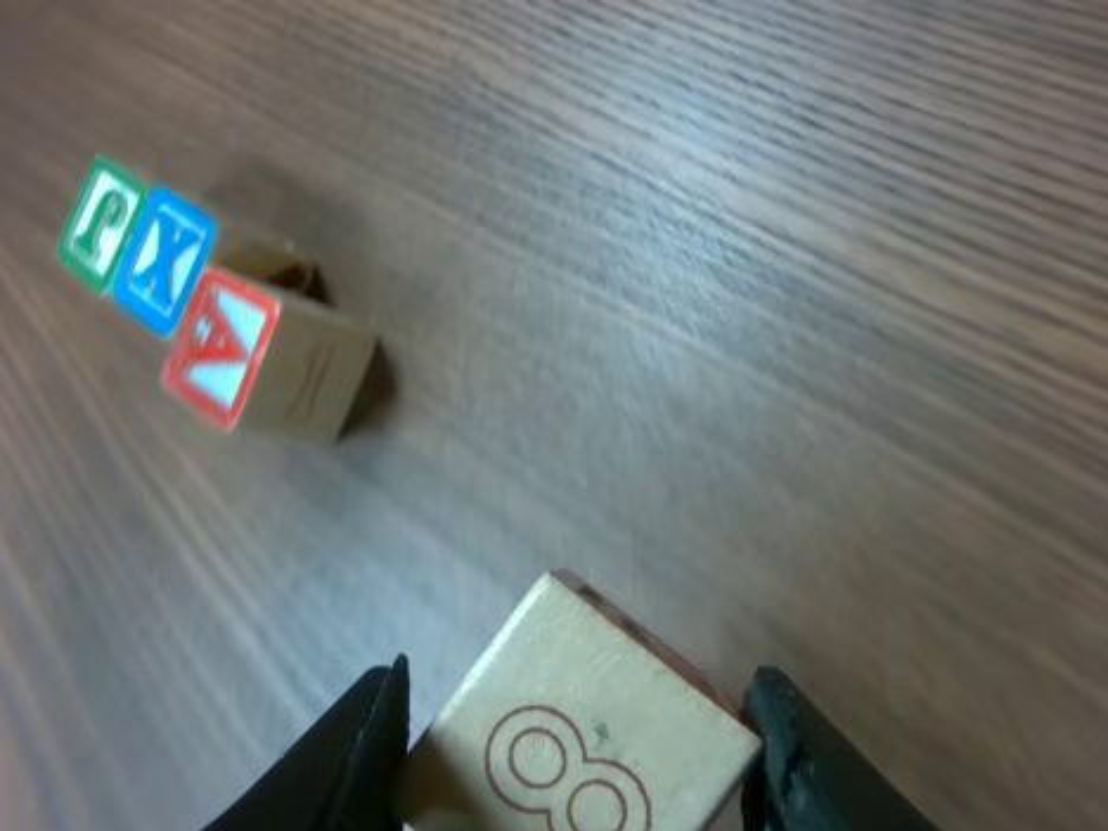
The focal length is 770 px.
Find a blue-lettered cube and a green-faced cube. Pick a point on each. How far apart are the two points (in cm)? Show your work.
Blue-lettered cube: pixel (169, 249), depth: about 17.9 cm
Green-faced cube: pixel (110, 200), depth: about 19.3 cm
Offset in the image plane: about 2.8 cm
Depth offset = 19.3 - 17.9 = 1.4 cm
Total distance = sqrt(offset in the image plane^2 + depth offset^2) = sqrt(2.8^2 + 1.4^2) = 3.1 cm
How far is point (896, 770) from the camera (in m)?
0.124
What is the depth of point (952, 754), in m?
0.121
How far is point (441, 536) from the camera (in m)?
0.170
